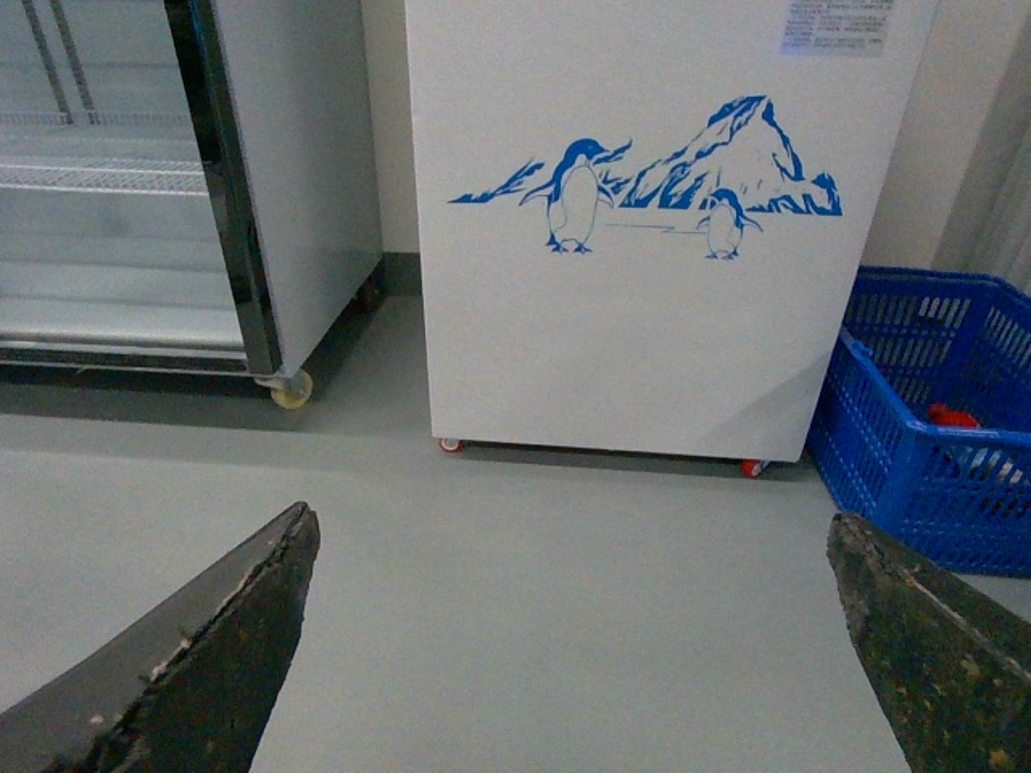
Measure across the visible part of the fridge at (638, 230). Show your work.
Real size ≈ 49.7 cm
Edges: (419, 230), (867, 230)
Size in the image = 867 - 419 = 448 px
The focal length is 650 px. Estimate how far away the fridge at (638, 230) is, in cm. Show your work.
Depth = focal length × real size / size in the image = 650 × 49.7 / 448 = 72.1 cm
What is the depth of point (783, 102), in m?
0.64
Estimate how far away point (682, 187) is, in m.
0.69
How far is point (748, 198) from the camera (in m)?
0.69
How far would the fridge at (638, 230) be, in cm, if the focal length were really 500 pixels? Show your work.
Depth = focal length × real size / size in the image = 500 × 49.7 / 448 = 55.5 cm
